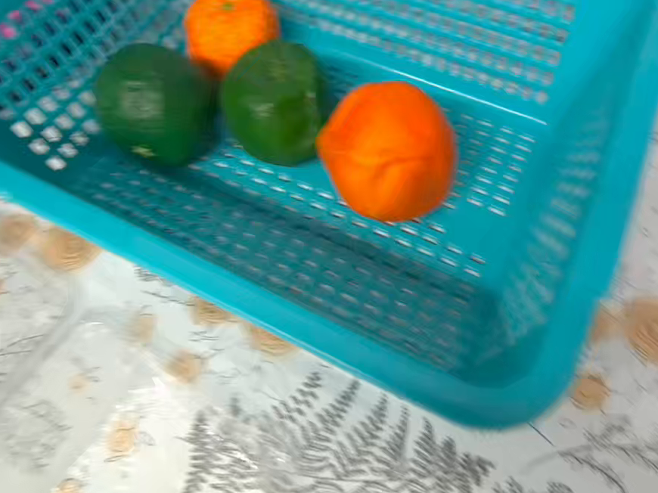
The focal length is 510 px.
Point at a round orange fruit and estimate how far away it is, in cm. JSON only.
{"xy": [384, 143], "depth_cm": 27.6}
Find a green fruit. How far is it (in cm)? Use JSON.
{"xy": [152, 89], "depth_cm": 29.0}
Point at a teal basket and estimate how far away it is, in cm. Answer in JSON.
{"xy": [520, 17], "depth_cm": 32.2}
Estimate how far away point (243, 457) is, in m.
0.26
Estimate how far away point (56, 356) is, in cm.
28.9
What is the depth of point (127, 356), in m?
0.29
